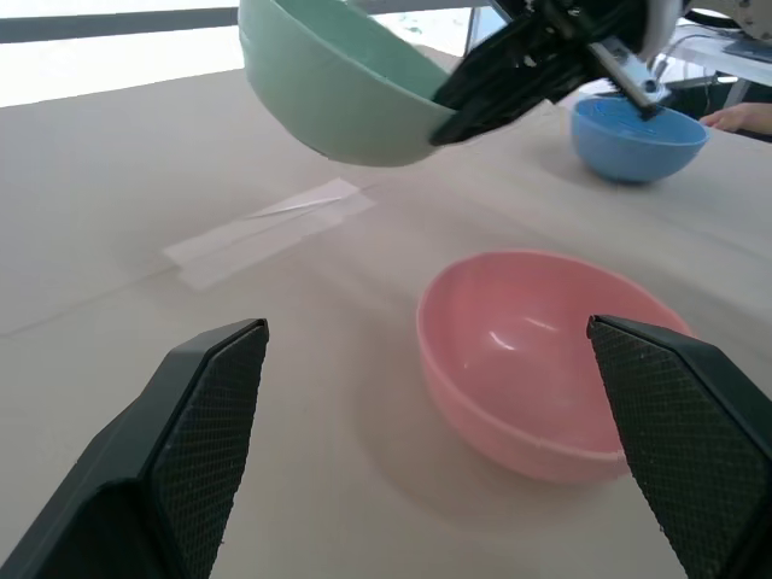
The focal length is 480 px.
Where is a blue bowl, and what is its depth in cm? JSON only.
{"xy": [629, 150], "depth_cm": 46.4}
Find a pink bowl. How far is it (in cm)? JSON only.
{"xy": [513, 376], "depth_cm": 26.4}
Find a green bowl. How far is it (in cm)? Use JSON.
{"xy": [344, 85], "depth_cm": 20.2}
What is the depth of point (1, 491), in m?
0.209
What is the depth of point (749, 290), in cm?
37.0
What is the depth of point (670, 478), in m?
0.074
